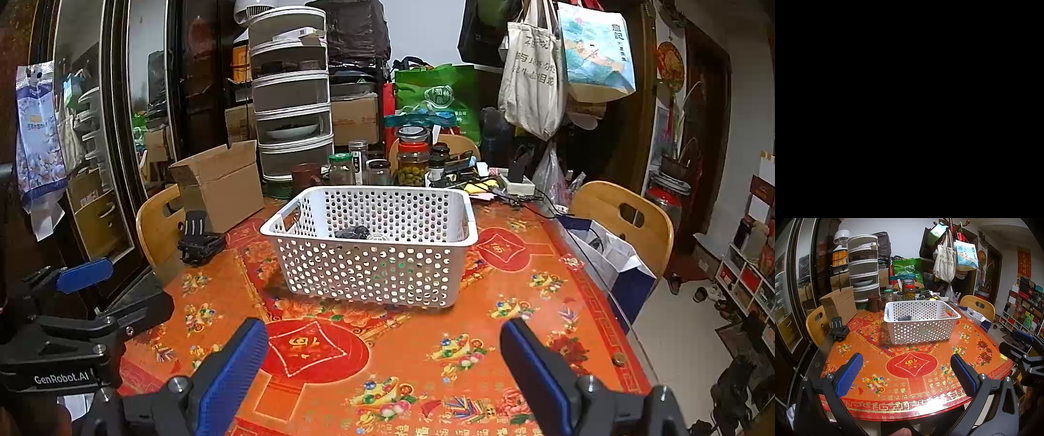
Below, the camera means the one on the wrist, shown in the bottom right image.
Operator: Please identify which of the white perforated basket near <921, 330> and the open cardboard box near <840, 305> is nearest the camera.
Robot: the white perforated basket
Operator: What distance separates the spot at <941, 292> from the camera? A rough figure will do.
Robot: approx. 0.91 m
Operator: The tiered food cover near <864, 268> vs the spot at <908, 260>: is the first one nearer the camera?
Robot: yes
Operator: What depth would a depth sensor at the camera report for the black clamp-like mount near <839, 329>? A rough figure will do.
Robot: approx. 0.43 m
